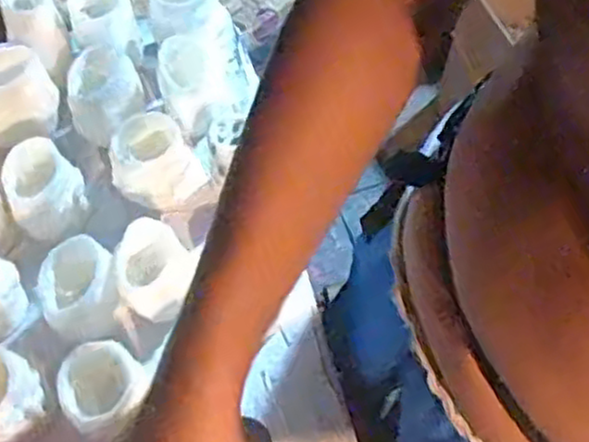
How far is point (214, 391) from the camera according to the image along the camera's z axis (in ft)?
1.330

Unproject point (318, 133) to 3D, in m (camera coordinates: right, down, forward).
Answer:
(0.014, -0.052, 0.431)

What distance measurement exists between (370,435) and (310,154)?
35.3 cm

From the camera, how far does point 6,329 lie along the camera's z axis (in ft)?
2.416

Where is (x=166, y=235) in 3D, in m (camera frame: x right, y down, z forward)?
(-0.117, 0.012, 0.687)

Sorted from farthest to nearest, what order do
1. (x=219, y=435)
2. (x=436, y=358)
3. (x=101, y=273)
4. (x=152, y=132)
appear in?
(x=152, y=132) > (x=101, y=273) > (x=436, y=358) > (x=219, y=435)

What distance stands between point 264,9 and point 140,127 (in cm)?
66.9

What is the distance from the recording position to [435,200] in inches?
18.50

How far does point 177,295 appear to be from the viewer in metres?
0.698

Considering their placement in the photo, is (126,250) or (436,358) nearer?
(436,358)

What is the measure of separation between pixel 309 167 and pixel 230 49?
0.473m

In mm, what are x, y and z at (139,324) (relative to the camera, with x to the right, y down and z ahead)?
(-147, 97, 726)

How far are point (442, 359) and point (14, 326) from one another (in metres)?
0.441

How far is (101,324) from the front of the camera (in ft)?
2.378

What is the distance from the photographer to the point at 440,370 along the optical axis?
48.7cm

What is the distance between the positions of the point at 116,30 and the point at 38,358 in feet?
1.126

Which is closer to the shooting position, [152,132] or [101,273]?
[101,273]

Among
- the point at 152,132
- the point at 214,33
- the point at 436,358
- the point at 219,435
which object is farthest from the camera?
the point at 214,33

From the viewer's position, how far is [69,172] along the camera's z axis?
28.90 inches

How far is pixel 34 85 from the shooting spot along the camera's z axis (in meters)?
0.753

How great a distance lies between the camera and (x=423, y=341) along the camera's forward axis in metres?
0.494

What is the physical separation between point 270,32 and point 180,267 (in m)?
0.768
